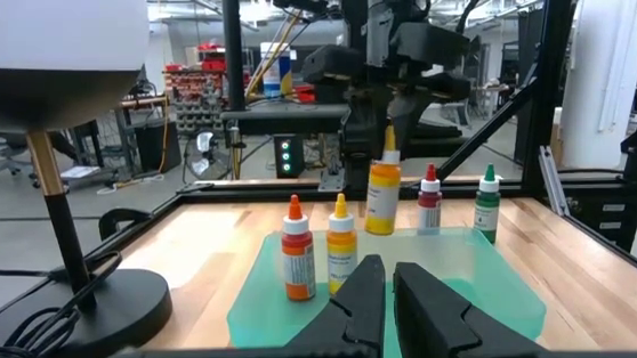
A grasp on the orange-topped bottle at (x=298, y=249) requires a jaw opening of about 4 centimeters.
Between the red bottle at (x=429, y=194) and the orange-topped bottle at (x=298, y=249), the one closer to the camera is the orange-topped bottle.
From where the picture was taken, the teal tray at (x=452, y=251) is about 50 centimeters away.
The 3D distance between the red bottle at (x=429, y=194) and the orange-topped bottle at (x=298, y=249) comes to 23 centimeters.
